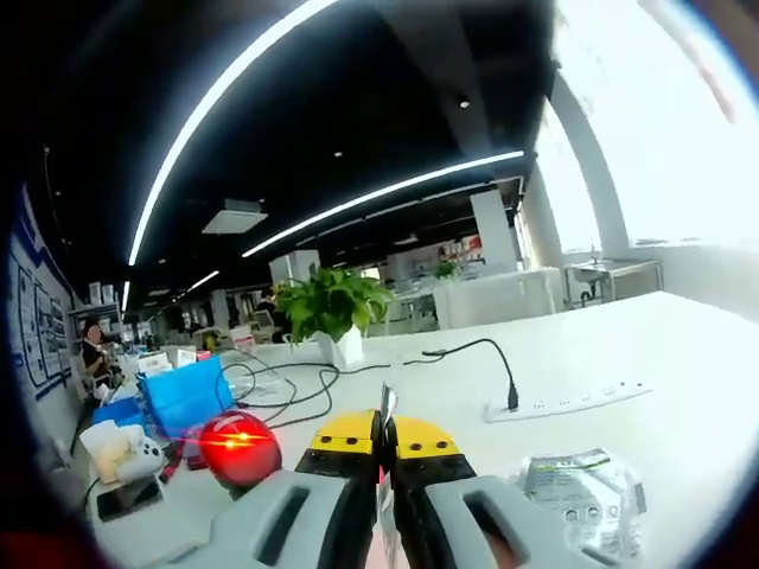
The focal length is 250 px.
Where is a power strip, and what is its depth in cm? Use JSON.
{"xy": [530, 409], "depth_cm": 31.3}
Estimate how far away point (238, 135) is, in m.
1.832
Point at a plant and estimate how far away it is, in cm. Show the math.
Pixel: (336, 301)
Opposite edges: (319, 269), (348, 331)
Apparent span = sqrt((348 - 319)**2 + (331 - 269)**2) = 68 px
Actual span ~ 20.5 cm
Depth = focal length * actual span / apparent span = 250 * 20.5 / 68 = 75.4 cm
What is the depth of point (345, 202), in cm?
395.8
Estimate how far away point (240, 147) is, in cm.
201.5
